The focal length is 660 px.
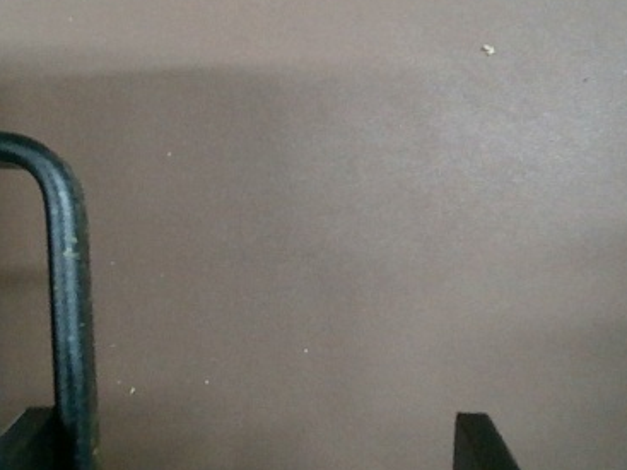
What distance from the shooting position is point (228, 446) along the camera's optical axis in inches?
11.70

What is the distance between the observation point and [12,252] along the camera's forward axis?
0.963ft

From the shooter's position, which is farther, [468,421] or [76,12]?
[76,12]

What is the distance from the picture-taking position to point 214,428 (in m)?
0.30

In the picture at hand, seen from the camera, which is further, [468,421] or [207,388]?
[207,388]

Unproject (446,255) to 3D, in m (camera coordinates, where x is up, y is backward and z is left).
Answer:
(-0.009, -0.311, -0.062)

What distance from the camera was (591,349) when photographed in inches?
12.37

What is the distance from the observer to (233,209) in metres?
0.30

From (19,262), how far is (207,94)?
0.11 m

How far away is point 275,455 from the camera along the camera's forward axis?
0.30 metres

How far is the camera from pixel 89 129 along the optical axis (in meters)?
0.30

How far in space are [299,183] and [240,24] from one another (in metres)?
0.08

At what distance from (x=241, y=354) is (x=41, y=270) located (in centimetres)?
9.7

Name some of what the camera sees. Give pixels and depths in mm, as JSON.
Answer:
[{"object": "handle", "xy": [70, 296], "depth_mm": 142}]

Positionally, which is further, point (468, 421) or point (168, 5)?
point (168, 5)

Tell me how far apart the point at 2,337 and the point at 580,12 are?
31.3cm

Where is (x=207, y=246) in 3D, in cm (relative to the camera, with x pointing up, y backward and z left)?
(-0.5, -30.1, 4.8)

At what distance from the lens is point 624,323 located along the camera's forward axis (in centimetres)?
31.6
